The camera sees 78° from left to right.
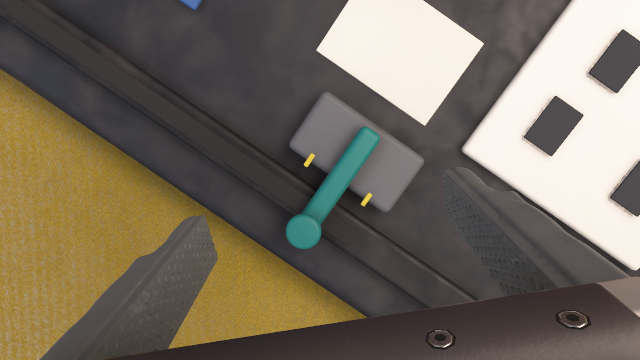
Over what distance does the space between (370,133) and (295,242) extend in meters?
0.10

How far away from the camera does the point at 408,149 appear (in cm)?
31.5

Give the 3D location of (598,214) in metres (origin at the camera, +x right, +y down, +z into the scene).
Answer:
(0.228, 0.028, 0.324)

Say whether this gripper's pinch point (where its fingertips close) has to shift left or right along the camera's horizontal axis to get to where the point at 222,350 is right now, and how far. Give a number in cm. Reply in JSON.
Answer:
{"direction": "left", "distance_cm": 2.0}

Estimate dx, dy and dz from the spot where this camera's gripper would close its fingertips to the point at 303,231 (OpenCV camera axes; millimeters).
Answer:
(-15, 23, 121)

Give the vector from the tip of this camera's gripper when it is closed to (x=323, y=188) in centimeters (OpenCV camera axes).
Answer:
(0.0, -1.0, 12.4)

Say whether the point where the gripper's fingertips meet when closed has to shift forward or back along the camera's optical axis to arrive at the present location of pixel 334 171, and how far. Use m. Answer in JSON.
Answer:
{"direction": "forward", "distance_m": 0.122}

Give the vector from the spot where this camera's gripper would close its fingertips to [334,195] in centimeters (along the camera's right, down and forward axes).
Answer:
(0.9, -0.5, 12.4)

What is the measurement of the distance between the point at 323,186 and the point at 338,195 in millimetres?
14

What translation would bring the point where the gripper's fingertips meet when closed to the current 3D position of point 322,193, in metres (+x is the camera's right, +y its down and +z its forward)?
(-0.001, -0.006, 0.124)

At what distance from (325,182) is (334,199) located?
15mm

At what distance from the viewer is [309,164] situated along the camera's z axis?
0.34 m

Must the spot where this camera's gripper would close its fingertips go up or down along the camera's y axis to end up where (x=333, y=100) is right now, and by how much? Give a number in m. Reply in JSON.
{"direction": "up", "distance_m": 0.080}

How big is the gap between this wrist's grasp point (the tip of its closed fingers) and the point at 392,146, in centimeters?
14.7

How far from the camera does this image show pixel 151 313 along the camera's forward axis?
12.7 cm

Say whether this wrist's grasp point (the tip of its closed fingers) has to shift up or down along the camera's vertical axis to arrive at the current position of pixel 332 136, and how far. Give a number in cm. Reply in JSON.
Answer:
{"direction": "up", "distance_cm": 5.2}

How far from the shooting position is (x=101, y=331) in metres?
0.11

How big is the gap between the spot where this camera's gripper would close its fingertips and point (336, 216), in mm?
143

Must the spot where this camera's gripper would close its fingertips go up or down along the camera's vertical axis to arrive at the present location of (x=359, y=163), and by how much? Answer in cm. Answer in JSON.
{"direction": "up", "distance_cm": 3.0}

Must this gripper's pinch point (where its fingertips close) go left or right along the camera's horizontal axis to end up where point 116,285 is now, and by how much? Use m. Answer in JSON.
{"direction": "left", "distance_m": 0.070}
